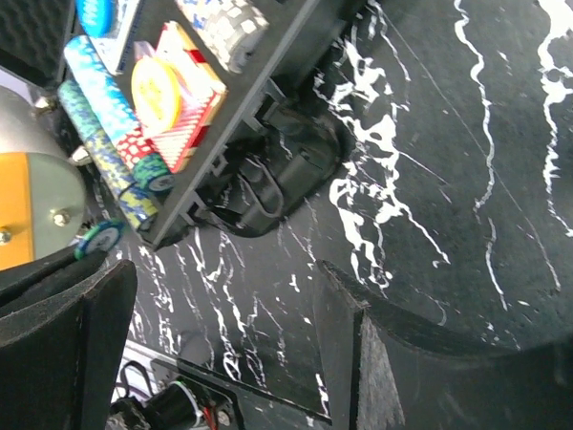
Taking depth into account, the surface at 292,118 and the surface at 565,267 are one hundred sixty-five millimetres apart.
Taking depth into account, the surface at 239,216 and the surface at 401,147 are one hundred forty-five millimetres apart.
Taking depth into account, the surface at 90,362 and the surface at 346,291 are sixty-eight millimetres apart.
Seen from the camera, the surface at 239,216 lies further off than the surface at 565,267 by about one hundred twenty-four millimetres.
